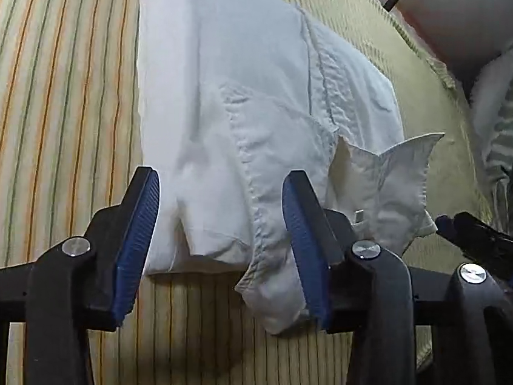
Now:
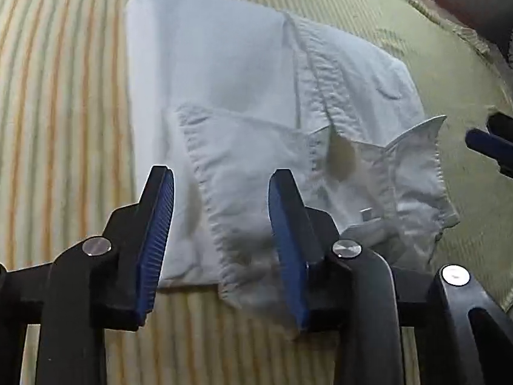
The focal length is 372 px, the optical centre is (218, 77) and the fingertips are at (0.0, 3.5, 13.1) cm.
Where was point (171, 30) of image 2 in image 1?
[198, 2]
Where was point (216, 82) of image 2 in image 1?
[239, 64]
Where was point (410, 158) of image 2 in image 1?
[400, 169]
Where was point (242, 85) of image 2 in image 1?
[262, 71]
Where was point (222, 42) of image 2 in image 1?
[245, 25]
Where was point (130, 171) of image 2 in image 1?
[129, 147]
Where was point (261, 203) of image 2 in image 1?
[280, 198]
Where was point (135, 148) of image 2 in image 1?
[138, 122]
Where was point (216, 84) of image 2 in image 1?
[238, 66]
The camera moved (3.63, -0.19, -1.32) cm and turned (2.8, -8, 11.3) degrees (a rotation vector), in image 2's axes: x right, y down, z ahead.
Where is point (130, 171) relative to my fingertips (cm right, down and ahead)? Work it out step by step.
Same point in image 1: (129, 147)
Lens distortion: small
Without the rotation = (129, 147) rotated by (-2.8, 8, -11.3) degrees = (198, 175)
Shift in x = 198 − 130 = 68 px
Pixels from centre = 198 − 218 = -20 px
Depth = (focal length × move right − pixels from centre × move ahead) / shift = (372 × 3.63 − (-20) × (-1.32)) / 68 = (1350.36 − 26.4) / 68 = 1323.96 / 68 = 19.5 cm
Right of the camera ≈ -4.8 cm
Down from the camera ≈ 5.1 cm
Offset = (right, down, depth) − fingertips = (-4.8, 5.1, 19.5) − (0.0, 3.5, 13.1) = (-4.8, 1.6, 6.4) cm
Between the fingers? no
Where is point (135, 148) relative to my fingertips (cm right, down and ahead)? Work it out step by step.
Same point in image 1: (138, 122)
Lens distortion: small
Without the rotation = (138, 122) rotated by (-2.8, 8, -11.3) degrees = (202, 149)
Shift in x = 202 − 135 = 67 px
Pixels from centre = 202 − 218 = -16 px
Depth = (focal length × move right − pixels from centre × move ahead) / shift = (372 × 3.63 − (-16) × (-1.32)) / 67 = (1350.36 − 21.12) / 67 = 1329.24 / 67 = 19.8 cm
Right of the camera ≈ -4.6 cm
Down from the camera ≈ 3.9 cm
Offset = (right, down, depth) − fingertips = (-4.6, 3.9, 19.8) − (0.0, 3.5, 13.1) = (-4.6, 0.4, 6.7) cm
Between the fingers? no
